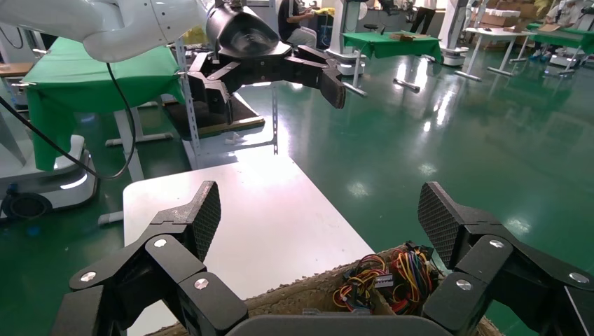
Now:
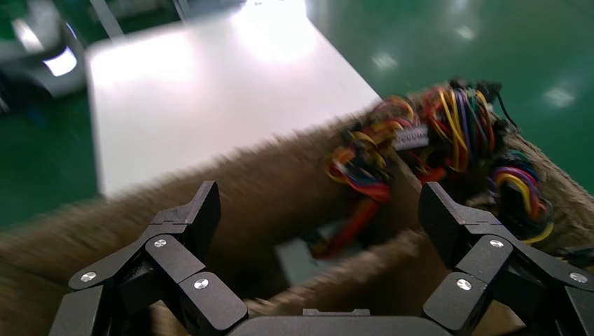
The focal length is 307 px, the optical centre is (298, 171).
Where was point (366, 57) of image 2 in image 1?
[345, 192]
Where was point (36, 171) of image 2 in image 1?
[13, 285]
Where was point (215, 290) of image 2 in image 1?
on the gripper
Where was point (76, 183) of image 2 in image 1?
[55, 300]
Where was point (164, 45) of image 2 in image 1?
[186, 182]
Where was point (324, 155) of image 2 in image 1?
[330, 288]
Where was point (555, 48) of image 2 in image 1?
[496, 193]
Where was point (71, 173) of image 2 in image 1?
[53, 289]
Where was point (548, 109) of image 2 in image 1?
hidden
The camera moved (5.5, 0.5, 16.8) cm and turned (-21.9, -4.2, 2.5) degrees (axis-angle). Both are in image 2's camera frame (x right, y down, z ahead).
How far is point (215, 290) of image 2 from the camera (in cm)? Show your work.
Same point in image 1: it moves with the camera, so can't triangulate
Depth by eye ~ 7.8 cm
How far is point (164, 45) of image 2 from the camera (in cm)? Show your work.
Same point in image 1: (186, 182)
Lens distortion: small
With the camera's turn undone = (186, 182) rotated by (21.9, 4.2, -2.5) degrees = (203, 66)
Shift in x = 203 - 164 = 39 px
Pixels from centre = 203 - 298 = -95 px
Depth = (focal length * move right - pixels from centre * move ahead) / shift = (307 * 5.5 - (-95) * 16.8) / 39 = (1688.5 - (-1596)) / 39 = 3284.5 / 39 = 84.2 cm
